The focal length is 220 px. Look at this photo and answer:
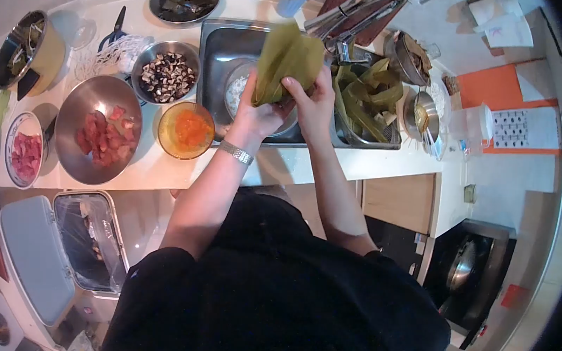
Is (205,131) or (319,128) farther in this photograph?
(205,131)

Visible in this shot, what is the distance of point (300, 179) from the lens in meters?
0.598

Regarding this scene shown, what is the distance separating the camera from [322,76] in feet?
1.003

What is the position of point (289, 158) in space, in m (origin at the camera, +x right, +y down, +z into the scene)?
(0.022, -0.045, 0.577)

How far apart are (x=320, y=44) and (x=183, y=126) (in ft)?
1.155

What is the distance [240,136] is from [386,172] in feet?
2.103

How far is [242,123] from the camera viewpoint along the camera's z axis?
336 mm

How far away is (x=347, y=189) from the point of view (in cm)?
38.3

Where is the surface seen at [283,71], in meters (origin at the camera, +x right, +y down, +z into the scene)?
(0.006, -0.152, 0.290)

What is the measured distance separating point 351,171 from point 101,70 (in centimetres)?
81.1

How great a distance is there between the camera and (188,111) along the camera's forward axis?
0.454 metres

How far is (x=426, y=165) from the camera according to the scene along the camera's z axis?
85.4cm

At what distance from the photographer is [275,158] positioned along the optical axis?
56.5cm

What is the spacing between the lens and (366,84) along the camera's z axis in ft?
2.575

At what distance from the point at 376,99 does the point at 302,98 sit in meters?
0.579

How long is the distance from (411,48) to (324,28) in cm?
47.8

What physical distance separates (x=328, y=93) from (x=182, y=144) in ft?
1.126

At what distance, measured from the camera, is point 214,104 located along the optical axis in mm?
740

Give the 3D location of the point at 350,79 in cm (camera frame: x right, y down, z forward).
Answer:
(27.5, -36.6, 74.2)
